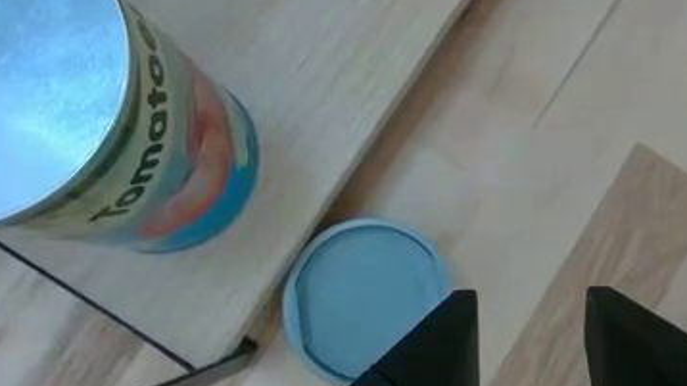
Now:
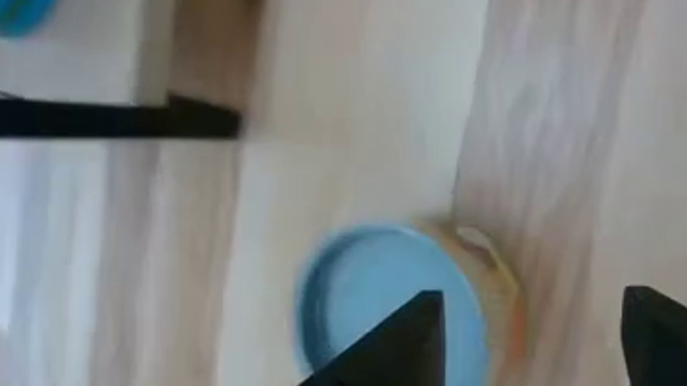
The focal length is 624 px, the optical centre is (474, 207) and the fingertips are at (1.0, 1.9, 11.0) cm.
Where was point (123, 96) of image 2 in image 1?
[222, 352]
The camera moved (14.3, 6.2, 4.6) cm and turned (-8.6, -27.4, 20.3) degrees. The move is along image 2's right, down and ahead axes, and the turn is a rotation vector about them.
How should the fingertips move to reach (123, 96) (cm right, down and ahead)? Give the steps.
In image 1: (222, 352)
Lens distortion: small
Corrected for the turn = (222, 352) rotated by (8.6, 27.4, -20.3) degrees = (574, 272)
Parallax in x = 574 - 123 = 451 px
Pixels from centre = 574 - 474 = 100 px
Depth = (focal length * move right - pixels from centre * move ahead) / parallax = (624 * 14.3 - 100 * 4.6) / 451 = (8923.2 - 460) / 451 = 8463.2 / 451 = 18.8 cm
Right of the camera = (x - centre x) * depth / focal length = (123 - 474) * 18.8 / 624 = -10.6 cm
Down from the camera = (y - centre y) * depth / focal length = (96 - 207) * 18.8 / 624 = -3.3 cm
From the fingertips = (right, down, depth) - fingertips = (-10.6, -3.3, 18.8) - (1.0, 1.9, 11.0) = (-11.6, -5.2, 7.8) cm
If I closed now, would that point be between the fingertips? no
